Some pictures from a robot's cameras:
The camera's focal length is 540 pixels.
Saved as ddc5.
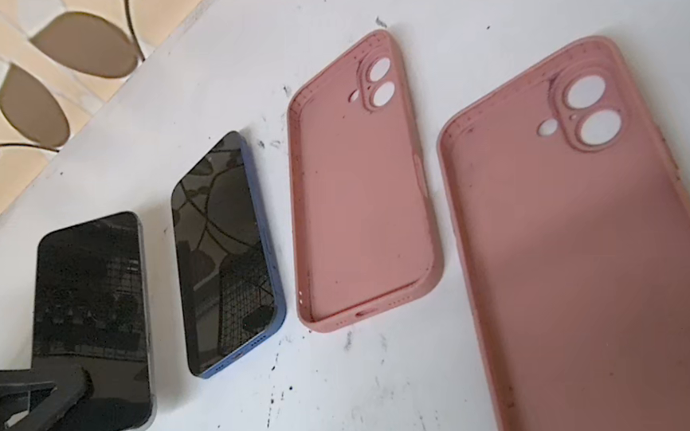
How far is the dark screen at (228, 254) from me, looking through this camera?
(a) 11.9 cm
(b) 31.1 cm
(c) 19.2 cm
b

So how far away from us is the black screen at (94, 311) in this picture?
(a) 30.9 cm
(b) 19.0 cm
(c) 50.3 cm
a

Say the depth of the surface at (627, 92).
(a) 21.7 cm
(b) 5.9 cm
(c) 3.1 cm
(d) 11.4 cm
a

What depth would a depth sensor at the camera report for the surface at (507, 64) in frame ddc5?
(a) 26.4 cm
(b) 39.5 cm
a

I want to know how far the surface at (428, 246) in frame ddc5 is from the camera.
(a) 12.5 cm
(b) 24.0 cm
b

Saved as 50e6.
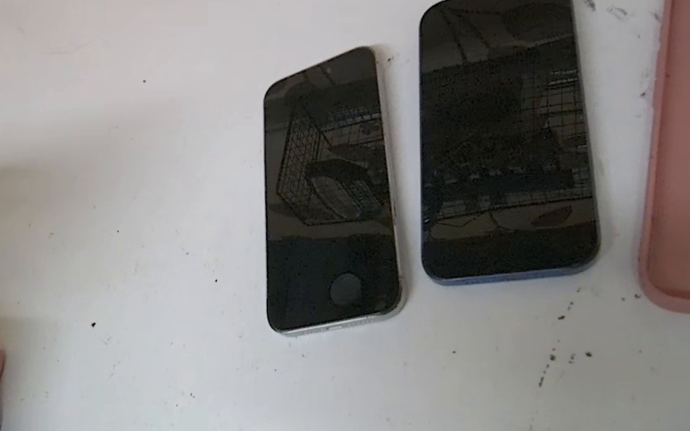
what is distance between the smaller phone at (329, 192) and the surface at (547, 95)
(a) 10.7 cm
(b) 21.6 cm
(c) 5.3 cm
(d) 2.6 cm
a

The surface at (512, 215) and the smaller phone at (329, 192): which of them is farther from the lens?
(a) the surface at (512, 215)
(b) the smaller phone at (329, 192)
b

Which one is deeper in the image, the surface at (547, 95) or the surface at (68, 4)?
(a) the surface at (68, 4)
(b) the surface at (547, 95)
a

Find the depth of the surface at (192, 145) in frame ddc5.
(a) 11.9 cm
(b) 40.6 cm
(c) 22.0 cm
b

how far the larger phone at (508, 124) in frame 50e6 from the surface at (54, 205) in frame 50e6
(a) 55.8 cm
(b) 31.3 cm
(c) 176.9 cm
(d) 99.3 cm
b

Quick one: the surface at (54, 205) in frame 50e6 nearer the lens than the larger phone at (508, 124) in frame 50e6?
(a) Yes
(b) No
b

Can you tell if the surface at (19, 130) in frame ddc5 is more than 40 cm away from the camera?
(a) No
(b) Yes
b

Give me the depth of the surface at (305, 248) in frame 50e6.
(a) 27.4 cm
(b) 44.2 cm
a

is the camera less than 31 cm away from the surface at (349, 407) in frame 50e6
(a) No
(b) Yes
b

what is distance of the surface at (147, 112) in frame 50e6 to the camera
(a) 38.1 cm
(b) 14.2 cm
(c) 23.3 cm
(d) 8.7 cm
a

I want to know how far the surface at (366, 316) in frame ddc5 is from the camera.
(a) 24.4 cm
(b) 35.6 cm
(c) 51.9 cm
a

